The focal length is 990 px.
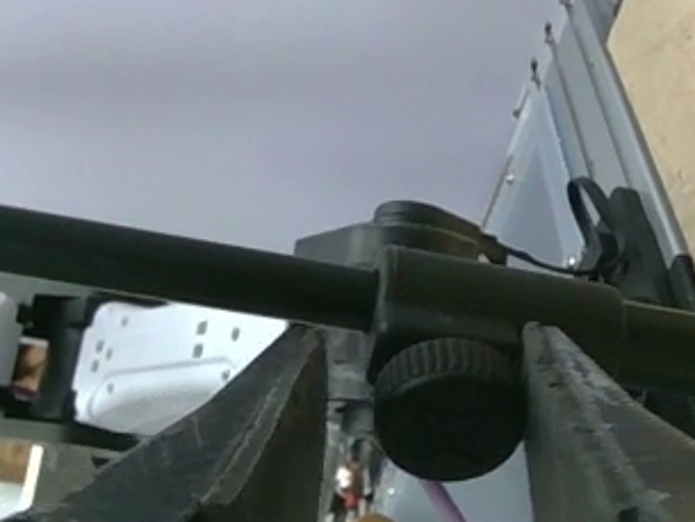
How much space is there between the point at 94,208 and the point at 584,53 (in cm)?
38.1

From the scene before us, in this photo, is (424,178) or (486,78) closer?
(486,78)

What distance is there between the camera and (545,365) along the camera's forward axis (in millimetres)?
133

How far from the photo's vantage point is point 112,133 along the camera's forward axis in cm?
70.7

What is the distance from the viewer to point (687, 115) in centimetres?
42.7

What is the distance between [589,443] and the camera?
99mm

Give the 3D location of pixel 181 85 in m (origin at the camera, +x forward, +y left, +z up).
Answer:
(0.677, 0.111, 0.119)

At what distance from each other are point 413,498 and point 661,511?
0.738 m

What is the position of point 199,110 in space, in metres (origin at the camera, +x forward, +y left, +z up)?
(0.690, 0.101, 0.104)

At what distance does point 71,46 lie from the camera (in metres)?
0.661

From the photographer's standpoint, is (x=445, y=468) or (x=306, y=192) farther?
(x=306, y=192)

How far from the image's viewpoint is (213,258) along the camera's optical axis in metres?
0.157

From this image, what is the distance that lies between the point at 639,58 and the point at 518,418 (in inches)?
15.79

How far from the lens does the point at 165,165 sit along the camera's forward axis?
2.375 feet

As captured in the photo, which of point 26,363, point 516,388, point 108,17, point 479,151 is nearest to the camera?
point 516,388

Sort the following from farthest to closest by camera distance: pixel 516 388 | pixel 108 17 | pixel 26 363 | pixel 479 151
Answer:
1. pixel 479 151
2. pixel 108 17
3. pixel 26 363
4. pixel 516 388

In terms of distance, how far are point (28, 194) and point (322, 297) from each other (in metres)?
0.636

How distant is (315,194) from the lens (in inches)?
29.00

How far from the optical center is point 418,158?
2.331ft

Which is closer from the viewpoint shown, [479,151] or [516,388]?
[516,388]

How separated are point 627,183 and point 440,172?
0.254 meters

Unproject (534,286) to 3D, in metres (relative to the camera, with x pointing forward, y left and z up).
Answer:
(0.150, -0.029, -0.004)
